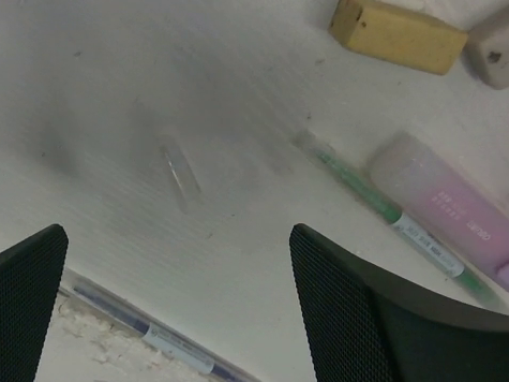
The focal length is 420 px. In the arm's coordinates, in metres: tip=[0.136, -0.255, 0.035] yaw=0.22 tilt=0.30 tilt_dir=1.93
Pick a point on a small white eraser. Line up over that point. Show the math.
Small white eraser: at (498, 47)
Where the gripper would land: (177, 204)
Gap right in the image ≈ 0.100 m
Gap up in the image ≈ 0.071 m
Image right, in the arm's axes = (cos(yaw), sin(yaw)) = (cos(0.22), sin(0.22)) = (0.976, 0.218)
Image up, in the arm's axes = (-sin(yaw), cos(yaw)) = (-0.218, 0.976)
Move = gap right × image right + gap up × image up = 0.100 × (0.976, 0.218) + 0.071 × (-0.218, 0.976) = (0.082, 0.091) m
Target = tip + move = (0.136, -0.255) + (0.082, 0.091) = (0.218, -0.164) m
Distance to move = √(0.082² + 0.091²) = 0.122 m
Lined up before the move (within 0.02 m)? 0.122 ≥ 0.02, so no
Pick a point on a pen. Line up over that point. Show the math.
Pen: at (452, 267)
Where the gripper would land: (177, 204)
Gap right in the image ≈ 0.124 m
Gap up in the image ≈ -0.028 m
Image right, in the arm's axes = (cos(yaw), sin(yaw)) = (cos(0.22), sin(0.22)) = (0.976, 0.218)
Image up, in the arm's axes = (-sin(yaw), cos(yaw)) = (-0.218, 0.976)
Move = gap right × image right + gap up × image up = 0.124 × (0.976, 0.218) + (-0.028) × (-0.218, 0.976) = (0.127, 0.000) m
Target = tip + move = (0.136, -0.255) + (0.127, 0.000) = (0.263, -0.255) m
Distance to move = √(0.127² + 0.000²) = 0.127 m
Lined up before the move (within 0.02 m)? 0.127 ≥ 0.02, so no
